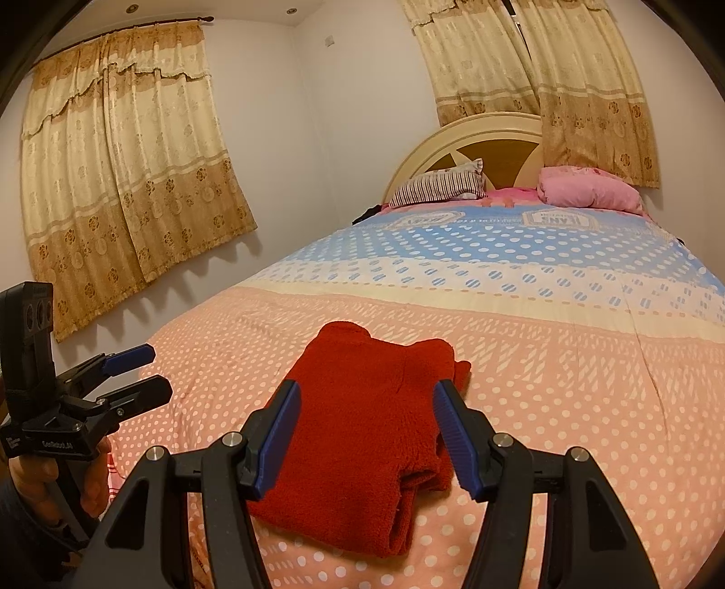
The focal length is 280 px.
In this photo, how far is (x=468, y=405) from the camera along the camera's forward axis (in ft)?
0.90

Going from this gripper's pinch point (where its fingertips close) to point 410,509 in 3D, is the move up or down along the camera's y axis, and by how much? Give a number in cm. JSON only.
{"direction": "down", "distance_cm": 11.0}

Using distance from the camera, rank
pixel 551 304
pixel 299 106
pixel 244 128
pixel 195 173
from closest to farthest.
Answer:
pixel 551 304, pixel 195 173, pixel 244 128, pixel 299 106

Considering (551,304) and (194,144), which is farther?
(194,144)

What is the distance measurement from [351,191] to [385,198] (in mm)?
365

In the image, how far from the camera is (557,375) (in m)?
0.26

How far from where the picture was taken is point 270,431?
0.264ft

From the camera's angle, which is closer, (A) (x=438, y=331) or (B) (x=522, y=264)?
(A) (x=438, y=331)

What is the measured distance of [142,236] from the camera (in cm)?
116.7

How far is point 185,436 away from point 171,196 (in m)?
1.61

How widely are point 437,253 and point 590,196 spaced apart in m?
0.93

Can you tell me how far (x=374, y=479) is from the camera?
17.6 cm

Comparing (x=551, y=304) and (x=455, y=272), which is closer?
(x=551, y=304)

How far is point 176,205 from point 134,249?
1.258ft

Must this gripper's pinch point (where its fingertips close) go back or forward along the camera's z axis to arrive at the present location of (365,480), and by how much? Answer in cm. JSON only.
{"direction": "forward", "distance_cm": 4.8}

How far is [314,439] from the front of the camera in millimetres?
229

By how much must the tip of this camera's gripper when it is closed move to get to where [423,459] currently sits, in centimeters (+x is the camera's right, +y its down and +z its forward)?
(4.1, 7.0, 5.0)

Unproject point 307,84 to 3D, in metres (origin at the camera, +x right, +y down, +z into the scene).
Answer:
(-0.539, -2.144, 1.922)

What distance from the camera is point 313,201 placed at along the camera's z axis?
2.19 metres

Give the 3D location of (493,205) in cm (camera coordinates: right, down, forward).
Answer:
(62.5, -52.5, 118.3)

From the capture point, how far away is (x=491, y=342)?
1.163 feet

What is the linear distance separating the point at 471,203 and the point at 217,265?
159.5 cm

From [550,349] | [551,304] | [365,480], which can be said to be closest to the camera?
[365,480]

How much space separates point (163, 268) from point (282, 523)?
1.64 metres

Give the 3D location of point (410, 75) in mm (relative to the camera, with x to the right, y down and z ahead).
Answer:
(336, -1736, 1469)

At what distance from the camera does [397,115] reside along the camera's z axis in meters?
1.71

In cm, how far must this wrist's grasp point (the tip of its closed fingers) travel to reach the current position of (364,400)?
12.7
